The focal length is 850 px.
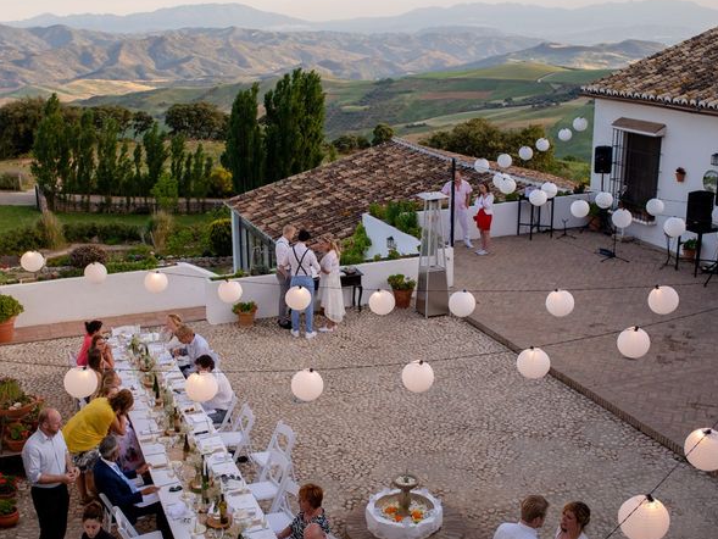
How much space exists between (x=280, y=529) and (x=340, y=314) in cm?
682

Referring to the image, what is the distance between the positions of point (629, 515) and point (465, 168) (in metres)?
16.3

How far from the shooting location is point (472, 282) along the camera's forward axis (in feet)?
53.5

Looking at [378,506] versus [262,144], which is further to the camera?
[262,144]

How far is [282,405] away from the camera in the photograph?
11.7m

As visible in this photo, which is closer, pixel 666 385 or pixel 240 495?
pixel 240 495

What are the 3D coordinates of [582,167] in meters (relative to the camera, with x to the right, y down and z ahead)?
(12.24, -5.58, 46.98)

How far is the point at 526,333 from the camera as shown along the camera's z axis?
45.5 feet

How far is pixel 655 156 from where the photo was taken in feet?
59.6

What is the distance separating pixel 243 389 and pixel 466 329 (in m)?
4.17

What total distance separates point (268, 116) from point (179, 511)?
92.4 feet

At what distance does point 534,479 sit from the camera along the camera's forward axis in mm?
9649

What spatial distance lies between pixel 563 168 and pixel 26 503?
37.0 metres

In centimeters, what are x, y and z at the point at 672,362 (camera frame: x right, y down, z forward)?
(459, 137, 1254)

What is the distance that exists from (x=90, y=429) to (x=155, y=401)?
137 centimetres

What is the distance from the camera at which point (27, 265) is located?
12.5m

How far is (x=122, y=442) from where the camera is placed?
8.85 meters

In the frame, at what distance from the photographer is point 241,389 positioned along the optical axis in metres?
12.2

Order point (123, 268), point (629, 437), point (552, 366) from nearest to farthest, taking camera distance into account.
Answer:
point (629, 437)
point (552, 366)
point (123, 268)

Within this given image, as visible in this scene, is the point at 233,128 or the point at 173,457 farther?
the point at 233,128

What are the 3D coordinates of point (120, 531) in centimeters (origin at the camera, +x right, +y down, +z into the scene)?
(-207, 226, 735)

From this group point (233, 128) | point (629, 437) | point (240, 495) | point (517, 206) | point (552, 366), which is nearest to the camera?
point (240, 495)

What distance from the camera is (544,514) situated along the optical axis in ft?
21.6
